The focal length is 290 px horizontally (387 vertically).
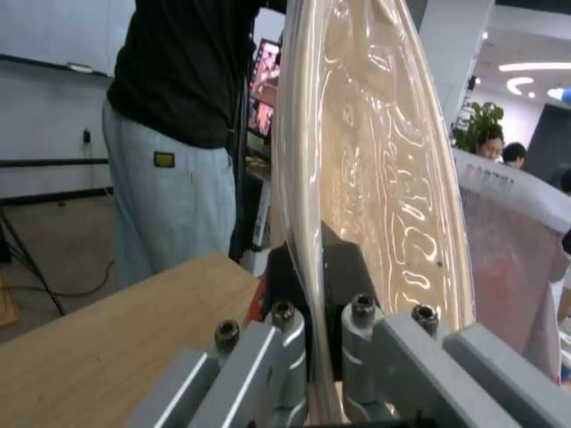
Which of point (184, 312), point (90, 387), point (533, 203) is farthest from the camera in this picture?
point (184, 312)

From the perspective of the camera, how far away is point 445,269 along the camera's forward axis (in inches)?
6.81

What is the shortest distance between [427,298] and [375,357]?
0.340 ft

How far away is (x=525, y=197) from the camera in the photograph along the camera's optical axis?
0.299 meters

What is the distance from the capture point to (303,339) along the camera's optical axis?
9.5 centimetres

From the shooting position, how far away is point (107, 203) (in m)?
2.262

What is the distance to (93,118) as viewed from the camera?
6.929 ft

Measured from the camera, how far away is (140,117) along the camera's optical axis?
71.1cm

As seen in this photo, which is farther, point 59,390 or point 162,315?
point 162,315

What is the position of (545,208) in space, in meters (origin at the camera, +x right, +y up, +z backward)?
(0.270, 0.007, -0.296)

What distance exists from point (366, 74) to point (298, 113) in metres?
0.083

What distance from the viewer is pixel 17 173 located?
71.98 inches

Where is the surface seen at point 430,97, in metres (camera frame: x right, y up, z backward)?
(0.090, 0.056, -0.178)

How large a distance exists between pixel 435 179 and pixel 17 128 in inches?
95.17

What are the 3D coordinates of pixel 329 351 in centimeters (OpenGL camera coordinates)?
(1.6, -3.7, -10.5)

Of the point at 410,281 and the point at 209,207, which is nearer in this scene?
the point at 410,281

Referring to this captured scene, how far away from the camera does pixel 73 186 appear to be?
210.6cm

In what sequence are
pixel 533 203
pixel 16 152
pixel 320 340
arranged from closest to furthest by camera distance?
pixel 320 340, pixel 533 203, pixel 16 152

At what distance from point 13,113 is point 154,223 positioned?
170.4 cm

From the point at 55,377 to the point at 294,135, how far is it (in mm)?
413

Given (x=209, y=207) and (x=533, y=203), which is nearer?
(x=533, y=203)

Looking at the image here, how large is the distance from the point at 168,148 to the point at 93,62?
169.5cm

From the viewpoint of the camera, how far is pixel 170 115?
2.313 ft
